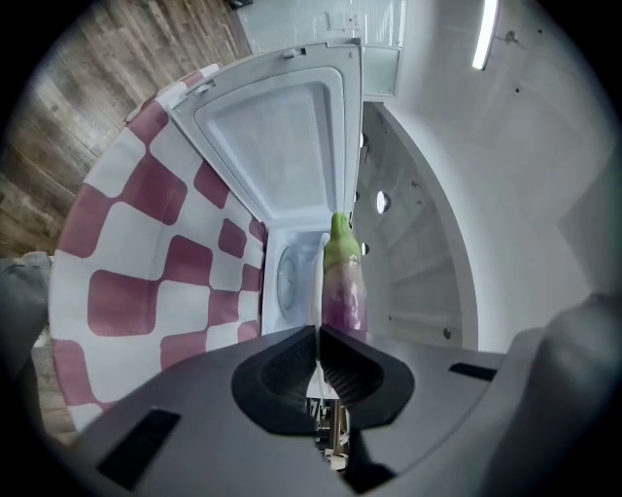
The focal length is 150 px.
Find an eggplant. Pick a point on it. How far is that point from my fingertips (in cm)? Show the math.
Where the fingertips would meet: at (322, 318), depth: about 11.0 cm
Eggplant: at (342, 281), depth: about 11.1 cm
Forward = object depth - fingertip depth = 11.1 - 11.0 = 0.1 cm
Right of the fingertips: about 1.5 cm
Down from the fingertips: about -2.9 cm
Total distance = sqrt(forward^2 + right^2 + down^2) = sqrt(0.1^2 + 1.5^2 + (-2.9)^2) = 3.3 cm
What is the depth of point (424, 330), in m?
2.932
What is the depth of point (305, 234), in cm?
50.4
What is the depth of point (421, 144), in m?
1.450
